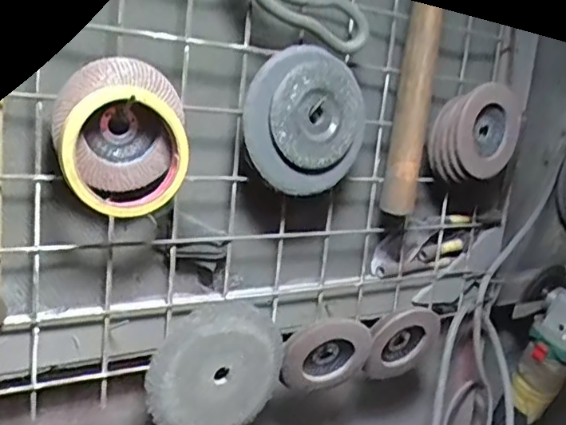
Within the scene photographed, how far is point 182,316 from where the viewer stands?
0.522m

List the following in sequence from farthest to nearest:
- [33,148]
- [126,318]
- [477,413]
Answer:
[477,413] → [126,318] → [33,148]

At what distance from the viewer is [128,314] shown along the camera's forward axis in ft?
1.632

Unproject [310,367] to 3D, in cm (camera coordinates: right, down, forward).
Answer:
(2.8, 15.5, 60.6)

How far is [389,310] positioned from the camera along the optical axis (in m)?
0.663

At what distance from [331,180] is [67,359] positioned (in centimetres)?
26.8

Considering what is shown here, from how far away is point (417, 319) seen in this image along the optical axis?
0.639 metres

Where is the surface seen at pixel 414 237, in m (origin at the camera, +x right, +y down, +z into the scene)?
(0.146, 0.028, 0.668)

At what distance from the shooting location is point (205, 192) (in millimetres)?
533

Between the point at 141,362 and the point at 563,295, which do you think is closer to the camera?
the point at 141,362

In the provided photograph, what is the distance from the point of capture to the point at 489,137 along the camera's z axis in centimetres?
63.0

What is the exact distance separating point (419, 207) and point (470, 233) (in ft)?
0.252

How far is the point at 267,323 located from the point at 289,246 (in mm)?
75

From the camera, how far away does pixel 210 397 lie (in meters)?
0.545

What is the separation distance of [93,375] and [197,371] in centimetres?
8.9

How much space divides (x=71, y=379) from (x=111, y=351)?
37 mm

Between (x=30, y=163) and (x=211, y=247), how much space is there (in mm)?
166

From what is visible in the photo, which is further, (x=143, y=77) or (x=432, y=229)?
(x=432, y=229)

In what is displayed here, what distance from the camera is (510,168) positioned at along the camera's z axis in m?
0.705

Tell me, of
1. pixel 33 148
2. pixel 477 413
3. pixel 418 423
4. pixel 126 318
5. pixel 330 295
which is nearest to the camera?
pixel 33 148

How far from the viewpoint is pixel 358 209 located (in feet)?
2.070

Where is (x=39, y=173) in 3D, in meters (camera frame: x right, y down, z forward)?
(-0.176, -0.028, 0.437)

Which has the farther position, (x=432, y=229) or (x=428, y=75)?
(x=432, y=229)
